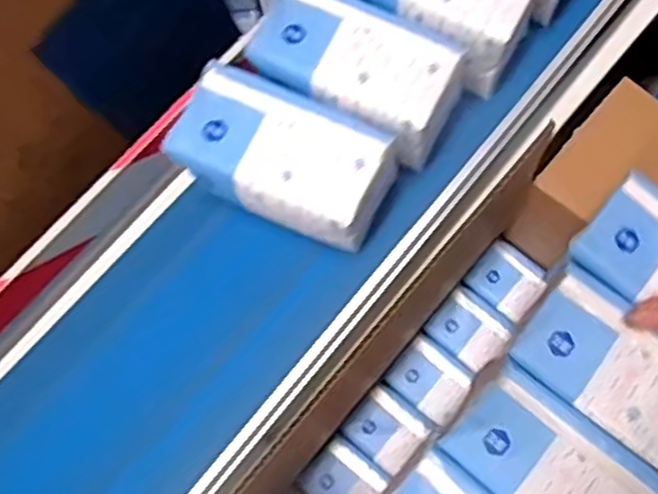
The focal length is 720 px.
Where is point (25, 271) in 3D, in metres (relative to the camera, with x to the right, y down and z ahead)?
(-0.176, 0.014, 0.467)

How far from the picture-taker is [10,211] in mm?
518

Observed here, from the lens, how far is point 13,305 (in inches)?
18.68

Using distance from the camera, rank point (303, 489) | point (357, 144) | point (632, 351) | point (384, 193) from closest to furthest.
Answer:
point (632, 351) → point (357, 144) → point (384, 193) → point (303, 489)

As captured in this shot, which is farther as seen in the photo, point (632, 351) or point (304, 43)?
point (304, 43)

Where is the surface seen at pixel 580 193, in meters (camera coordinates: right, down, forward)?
(0.198, -0.042, 0.534)

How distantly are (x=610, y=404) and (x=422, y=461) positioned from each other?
0.10m

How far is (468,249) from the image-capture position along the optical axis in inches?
28.09

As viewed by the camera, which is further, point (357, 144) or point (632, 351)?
point (357, 144)

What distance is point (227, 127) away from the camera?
0.43m

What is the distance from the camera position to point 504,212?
724mm

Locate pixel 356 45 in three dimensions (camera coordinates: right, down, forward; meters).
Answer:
(0.020, -0.122, 0.432)

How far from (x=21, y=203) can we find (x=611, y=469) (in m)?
0.41

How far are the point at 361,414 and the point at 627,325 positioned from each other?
1.250 feet

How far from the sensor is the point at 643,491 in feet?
1.13

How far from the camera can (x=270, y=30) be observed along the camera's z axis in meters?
0.44

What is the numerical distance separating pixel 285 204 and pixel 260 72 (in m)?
0.09

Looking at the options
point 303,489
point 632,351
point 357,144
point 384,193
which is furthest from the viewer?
point 303,489

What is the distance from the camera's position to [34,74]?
486 mm

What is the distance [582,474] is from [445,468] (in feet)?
0.23

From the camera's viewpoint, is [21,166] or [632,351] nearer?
[632,351]

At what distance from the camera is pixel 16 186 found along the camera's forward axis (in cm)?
51.3

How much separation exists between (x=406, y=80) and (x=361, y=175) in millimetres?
65
